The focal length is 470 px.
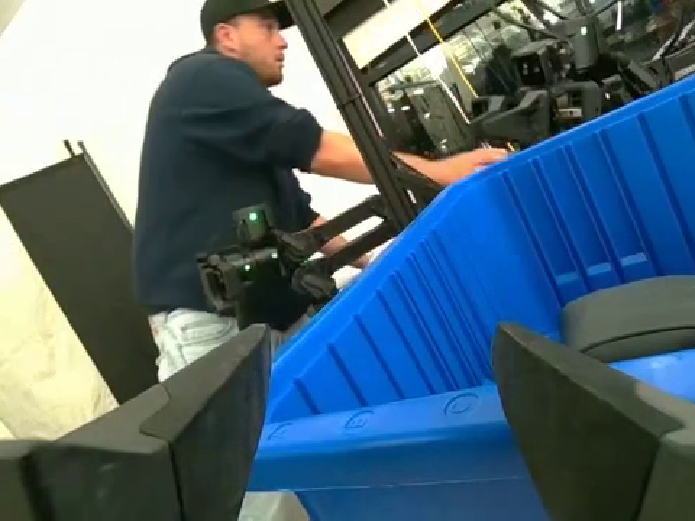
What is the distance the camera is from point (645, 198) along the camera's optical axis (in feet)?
1.435

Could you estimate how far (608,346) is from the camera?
27.7 cm

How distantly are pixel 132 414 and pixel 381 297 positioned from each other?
0.853 ft

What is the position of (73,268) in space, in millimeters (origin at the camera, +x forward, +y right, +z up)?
(2030, -1197, -35)

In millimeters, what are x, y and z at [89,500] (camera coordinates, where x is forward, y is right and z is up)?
(41, -23, -21)

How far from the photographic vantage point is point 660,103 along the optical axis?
40.7 cm

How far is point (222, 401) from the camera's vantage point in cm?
7.3

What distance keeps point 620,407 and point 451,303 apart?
12.37 inches

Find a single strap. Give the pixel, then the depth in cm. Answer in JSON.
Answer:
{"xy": [653, 310], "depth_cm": 28.2}

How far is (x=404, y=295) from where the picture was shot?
0.335 m

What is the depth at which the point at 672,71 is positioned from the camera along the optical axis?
66.1 centimetres

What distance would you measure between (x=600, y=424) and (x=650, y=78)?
2.247 ft

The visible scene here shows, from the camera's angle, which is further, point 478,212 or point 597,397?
point 478,212

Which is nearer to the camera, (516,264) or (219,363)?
(219,363)

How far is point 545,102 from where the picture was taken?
1.780 ft

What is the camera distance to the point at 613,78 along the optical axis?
60.3 centimetres

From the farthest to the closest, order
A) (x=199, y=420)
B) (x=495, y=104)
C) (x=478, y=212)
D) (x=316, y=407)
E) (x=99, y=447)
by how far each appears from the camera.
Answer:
(x=495, y=104)
(x=478, y=212)
(x=316, y=407)
(x=199, y=420)
(x=99, y=447)

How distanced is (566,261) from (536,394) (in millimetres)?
448
